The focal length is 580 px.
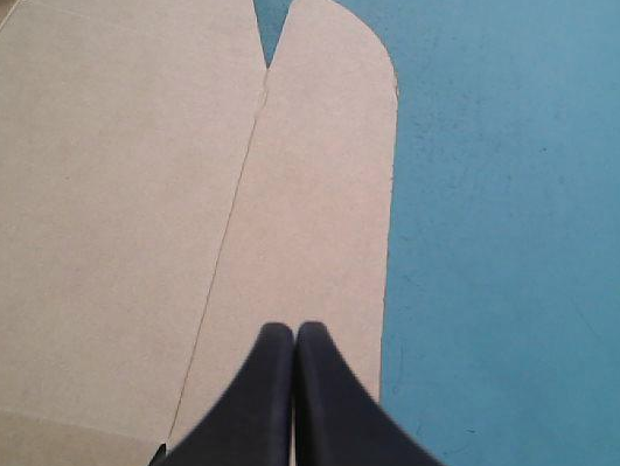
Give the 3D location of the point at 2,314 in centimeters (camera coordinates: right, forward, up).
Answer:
(-15.0, 27.9, -4.0)

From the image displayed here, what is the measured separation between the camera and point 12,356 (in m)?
0.27

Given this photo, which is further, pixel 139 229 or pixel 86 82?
pixel 86 82

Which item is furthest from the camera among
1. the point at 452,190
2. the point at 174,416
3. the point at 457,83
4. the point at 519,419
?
the point at 457,83

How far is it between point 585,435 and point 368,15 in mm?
346

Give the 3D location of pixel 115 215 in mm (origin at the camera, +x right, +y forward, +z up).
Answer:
(-110, 320, 10)

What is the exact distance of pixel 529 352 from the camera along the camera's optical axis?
1.107ft

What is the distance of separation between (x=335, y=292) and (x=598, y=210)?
7.89 inches

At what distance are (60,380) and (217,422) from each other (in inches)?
8.63

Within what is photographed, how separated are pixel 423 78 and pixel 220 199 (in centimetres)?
20.4

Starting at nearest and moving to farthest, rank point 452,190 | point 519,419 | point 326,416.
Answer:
point 326,416 → point 519,419 → point 452,190

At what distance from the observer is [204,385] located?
284 millimetres

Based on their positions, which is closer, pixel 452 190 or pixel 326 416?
pixel 326 416

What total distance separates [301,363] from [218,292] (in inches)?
8.54

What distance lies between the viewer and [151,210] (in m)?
0.33

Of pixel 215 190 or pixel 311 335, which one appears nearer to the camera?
pixel 311 335

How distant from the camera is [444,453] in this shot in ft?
0.98

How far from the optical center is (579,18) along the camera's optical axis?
1.730 feet

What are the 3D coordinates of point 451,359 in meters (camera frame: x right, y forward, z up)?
(0.078, 0.327, -0.070)

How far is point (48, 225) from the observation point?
0.31 m

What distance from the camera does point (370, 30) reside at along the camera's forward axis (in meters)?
0.47

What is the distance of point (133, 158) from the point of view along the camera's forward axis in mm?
342

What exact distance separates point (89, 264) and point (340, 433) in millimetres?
253
